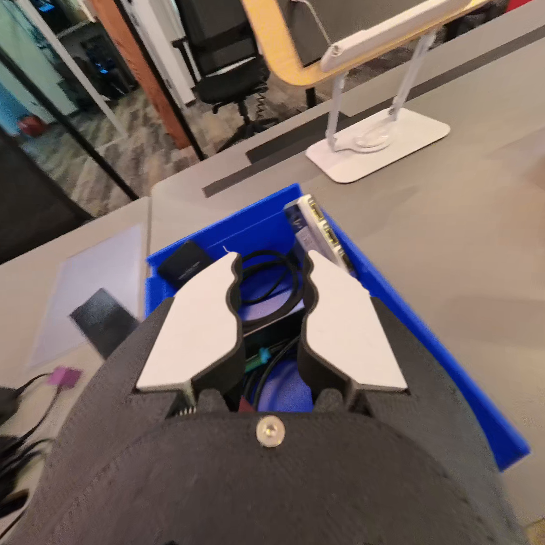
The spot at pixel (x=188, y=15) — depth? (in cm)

The spot at pixel (x=188, y=15) sits about 153.4 cm away.

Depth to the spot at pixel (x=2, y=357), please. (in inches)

Around 16.9 in.

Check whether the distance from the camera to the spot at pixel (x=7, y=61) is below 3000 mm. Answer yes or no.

Yes.

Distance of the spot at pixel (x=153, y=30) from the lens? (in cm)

It's 270.0 cm away.

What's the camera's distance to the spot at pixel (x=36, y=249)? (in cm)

Looks like 63.8 cm.

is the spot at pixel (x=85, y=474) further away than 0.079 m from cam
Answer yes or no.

No.

